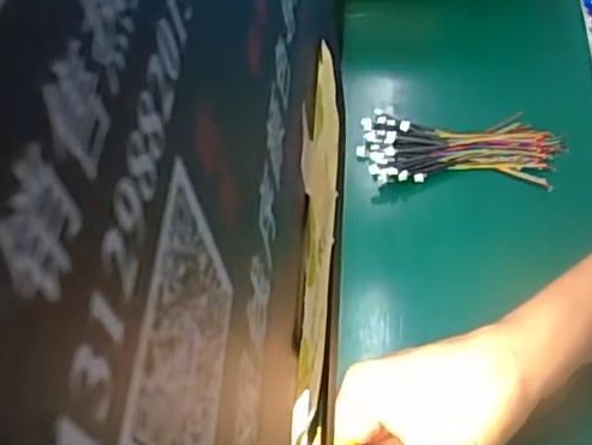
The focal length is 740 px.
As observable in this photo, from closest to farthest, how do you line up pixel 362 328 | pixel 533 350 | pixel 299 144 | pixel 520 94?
pixel 299 144, pixel 533 350, pixel 362 328, pixel 520 94

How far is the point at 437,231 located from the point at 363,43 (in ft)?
0.592

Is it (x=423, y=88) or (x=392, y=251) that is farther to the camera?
(x=423, y=88)

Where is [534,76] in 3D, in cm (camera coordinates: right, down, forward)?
(17.7, -10.9, 52.6)

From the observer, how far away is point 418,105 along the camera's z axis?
52.3 cm

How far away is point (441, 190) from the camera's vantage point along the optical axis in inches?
18.26

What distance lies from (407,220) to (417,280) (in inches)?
1.61

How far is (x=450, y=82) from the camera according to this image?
0.545 meters

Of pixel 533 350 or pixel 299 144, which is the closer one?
pixel 299 144

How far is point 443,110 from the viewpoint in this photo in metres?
0.525

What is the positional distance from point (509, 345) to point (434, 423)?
0.154 ft

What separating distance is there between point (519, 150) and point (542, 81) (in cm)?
8.6

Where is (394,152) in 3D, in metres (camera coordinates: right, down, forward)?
(0.063, -0.045, 0.467)

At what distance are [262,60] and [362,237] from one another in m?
0.222

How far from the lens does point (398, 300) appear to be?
42.9 centimetres

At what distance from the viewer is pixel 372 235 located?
449 millimetres

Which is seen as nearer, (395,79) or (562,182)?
(562,182)

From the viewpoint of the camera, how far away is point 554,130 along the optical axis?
1.562 feet

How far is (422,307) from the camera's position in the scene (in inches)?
16.83

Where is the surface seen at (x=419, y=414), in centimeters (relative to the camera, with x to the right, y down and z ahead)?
(5.3, 8.3, 31.4)

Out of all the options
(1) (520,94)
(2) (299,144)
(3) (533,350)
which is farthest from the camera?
(1) (520,94)

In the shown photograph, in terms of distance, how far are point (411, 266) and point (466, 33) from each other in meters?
0.220

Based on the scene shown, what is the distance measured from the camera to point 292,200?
0.889ft
